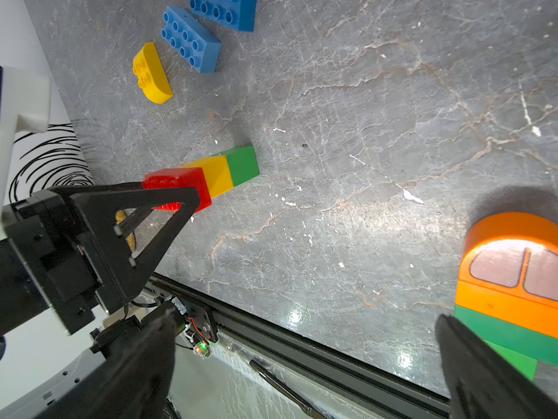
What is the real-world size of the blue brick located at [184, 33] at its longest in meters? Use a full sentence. A ruler laid along the blue brick located at [184, 33] would read about 0.070 m.
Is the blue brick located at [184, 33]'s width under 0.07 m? yes
